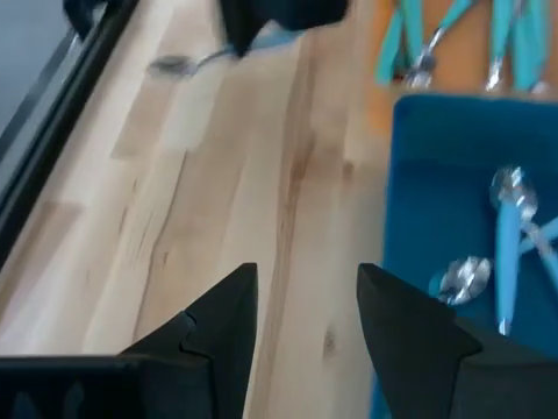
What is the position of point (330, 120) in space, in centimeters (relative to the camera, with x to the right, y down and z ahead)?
(4.8, -8.3, 35.2)

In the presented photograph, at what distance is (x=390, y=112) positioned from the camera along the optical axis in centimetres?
35.0

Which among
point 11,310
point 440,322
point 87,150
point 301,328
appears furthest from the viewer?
point 87,150

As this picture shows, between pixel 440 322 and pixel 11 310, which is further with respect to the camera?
pixel 11 310

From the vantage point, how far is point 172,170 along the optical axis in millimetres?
342

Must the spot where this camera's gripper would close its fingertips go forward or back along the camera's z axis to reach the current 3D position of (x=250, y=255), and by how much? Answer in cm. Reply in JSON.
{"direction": "forward", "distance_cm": 18.7}

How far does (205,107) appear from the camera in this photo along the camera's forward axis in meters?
0.375

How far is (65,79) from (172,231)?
217 millimetres

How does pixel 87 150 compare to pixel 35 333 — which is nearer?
pixel 35 333

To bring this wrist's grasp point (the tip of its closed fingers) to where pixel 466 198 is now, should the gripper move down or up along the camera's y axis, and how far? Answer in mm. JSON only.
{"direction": "up", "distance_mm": 29}

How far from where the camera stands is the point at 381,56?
14.45 inches

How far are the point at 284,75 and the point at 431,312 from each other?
0.350m

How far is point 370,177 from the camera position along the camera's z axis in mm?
320

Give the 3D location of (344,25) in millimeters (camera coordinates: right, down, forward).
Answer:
(71, -201, 411)

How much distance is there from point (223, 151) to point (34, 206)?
179 millimetres

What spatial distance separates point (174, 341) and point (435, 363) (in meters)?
0.044

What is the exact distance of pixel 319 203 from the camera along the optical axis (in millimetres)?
313

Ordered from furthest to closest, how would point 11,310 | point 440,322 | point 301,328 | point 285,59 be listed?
point 285,59 > point 11,310 > point 301,328 > point 440,322

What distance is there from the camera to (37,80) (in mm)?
1731

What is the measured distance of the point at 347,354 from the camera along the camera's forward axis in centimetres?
25.6

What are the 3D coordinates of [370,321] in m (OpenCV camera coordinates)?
(0.023, 0.028, 0.093)

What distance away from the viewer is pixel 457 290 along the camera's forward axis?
262 millimetres

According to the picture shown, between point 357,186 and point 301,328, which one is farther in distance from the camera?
point 357,186

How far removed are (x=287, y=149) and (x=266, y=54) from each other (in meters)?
0.128

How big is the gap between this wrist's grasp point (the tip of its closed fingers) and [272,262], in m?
0.184

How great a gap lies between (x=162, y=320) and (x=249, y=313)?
21.6 cm

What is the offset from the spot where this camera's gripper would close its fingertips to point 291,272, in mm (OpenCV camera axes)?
(1, 28, 177)
